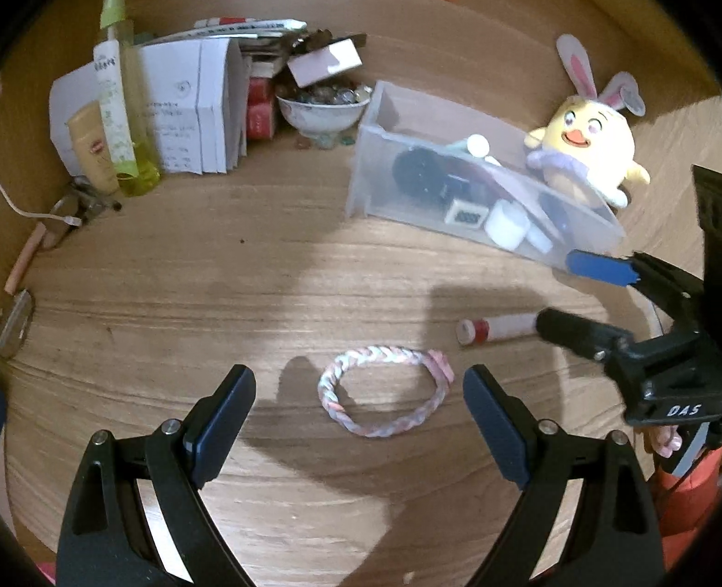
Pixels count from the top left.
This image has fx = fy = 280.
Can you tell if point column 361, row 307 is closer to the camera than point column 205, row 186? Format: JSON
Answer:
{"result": true}
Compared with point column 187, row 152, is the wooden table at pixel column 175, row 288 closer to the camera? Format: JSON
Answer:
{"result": true}
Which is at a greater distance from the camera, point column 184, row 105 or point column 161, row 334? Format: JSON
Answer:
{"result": "point column 184, row 105"}
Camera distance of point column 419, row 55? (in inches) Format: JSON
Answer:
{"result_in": 10.5}
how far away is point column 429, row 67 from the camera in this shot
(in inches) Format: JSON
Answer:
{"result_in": 11.1}
